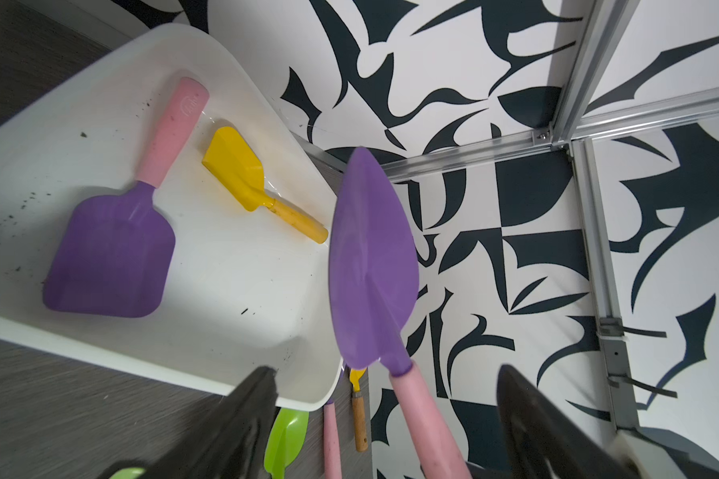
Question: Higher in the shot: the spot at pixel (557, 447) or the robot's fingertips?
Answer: the robot's fingertips

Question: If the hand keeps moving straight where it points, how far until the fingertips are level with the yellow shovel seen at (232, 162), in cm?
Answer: 23 cm

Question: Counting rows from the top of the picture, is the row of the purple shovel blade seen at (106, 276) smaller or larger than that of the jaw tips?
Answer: smaller

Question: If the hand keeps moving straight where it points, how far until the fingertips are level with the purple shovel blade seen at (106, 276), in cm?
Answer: 10 cm

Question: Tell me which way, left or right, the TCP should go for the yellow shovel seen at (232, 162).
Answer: left

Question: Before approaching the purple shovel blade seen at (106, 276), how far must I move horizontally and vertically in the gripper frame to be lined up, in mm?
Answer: 202 mm left, 30 mm down

